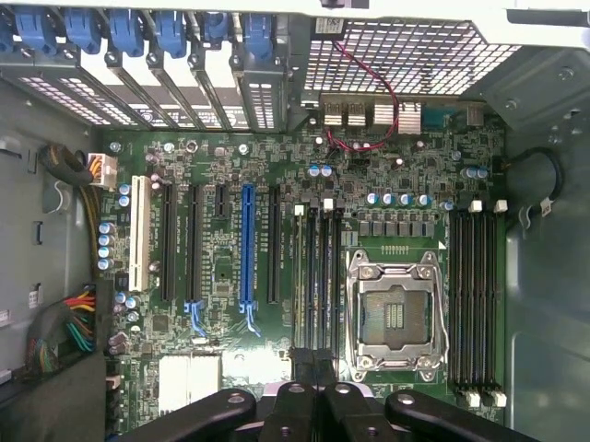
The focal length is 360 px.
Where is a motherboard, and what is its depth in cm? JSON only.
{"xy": [253, 248], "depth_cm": 28.7}
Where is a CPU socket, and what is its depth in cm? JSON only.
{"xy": [396, 331], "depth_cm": 29.1}
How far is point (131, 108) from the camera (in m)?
0.24
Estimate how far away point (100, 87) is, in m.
0.21
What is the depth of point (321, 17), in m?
0.14
